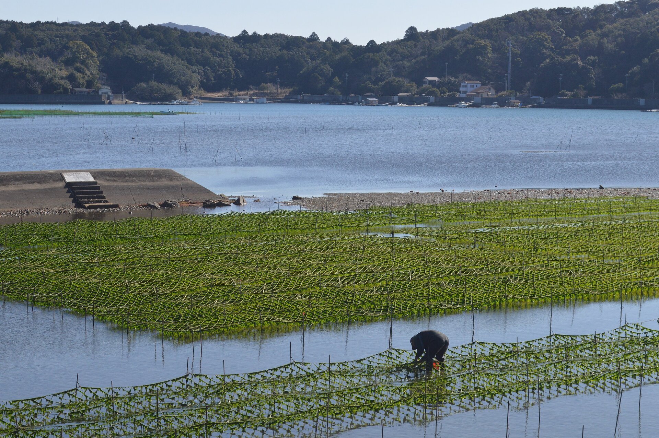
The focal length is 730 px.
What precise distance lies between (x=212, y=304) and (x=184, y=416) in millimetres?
10020

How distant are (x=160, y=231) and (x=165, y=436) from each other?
25.5 meters

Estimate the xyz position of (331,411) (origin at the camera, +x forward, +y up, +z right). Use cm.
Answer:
(2006, -529, 5)

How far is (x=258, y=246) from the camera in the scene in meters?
39.0

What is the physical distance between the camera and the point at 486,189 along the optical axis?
68438 millimetres

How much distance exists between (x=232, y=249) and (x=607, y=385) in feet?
68.9

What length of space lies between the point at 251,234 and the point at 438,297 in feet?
49.9

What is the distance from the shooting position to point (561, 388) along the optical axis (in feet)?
72.5

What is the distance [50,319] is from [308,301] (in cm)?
1003

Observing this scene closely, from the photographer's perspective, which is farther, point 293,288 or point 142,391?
point 293,288

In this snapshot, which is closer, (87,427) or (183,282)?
(87,427)

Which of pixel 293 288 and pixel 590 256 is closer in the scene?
pixel 293 288

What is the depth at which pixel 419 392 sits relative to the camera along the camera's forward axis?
21.6m

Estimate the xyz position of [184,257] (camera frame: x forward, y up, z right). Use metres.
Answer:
(36.38, -1.91, -7.23)

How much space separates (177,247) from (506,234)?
62.3 ft

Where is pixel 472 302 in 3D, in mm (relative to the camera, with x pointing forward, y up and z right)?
(30375, -3452, 5927)

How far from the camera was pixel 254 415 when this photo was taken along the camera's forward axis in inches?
778

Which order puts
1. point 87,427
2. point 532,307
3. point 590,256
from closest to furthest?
point 87,427 < point 532,307 < point 590,256

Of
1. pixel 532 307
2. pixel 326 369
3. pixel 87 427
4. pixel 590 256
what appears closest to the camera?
pixel 87 427

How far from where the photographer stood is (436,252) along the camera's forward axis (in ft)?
126

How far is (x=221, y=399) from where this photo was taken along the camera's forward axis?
20.7 m

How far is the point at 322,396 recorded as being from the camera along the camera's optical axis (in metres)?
20.9

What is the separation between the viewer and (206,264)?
34938 millimetres
